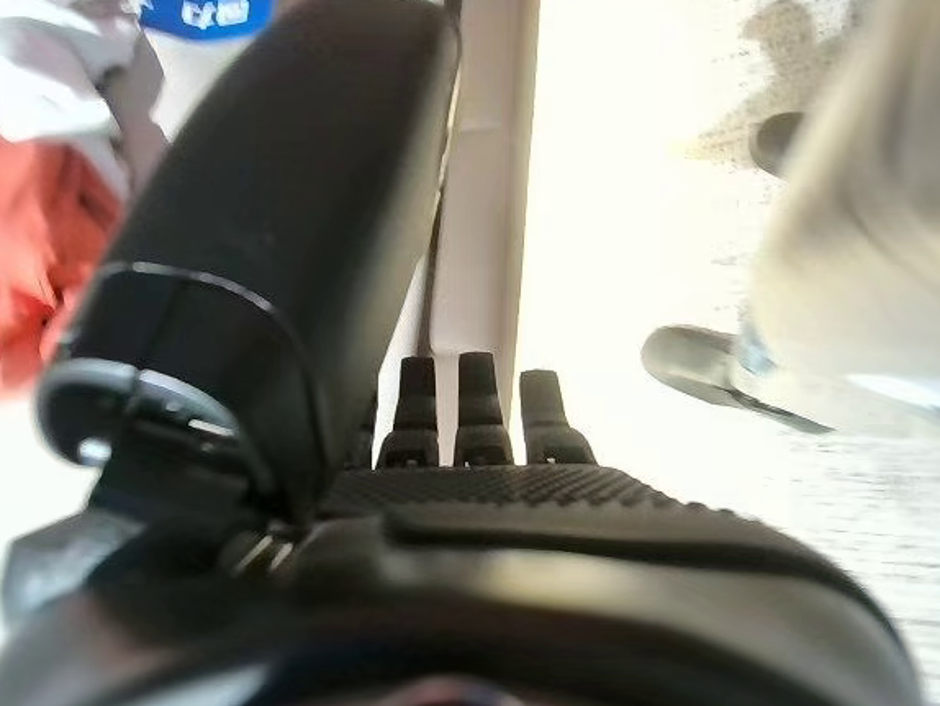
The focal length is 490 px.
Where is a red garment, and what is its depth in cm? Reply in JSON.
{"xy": [20, 213], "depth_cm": 29.0}
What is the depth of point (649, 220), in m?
0.64
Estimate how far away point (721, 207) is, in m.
0.60
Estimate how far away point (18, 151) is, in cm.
29.9
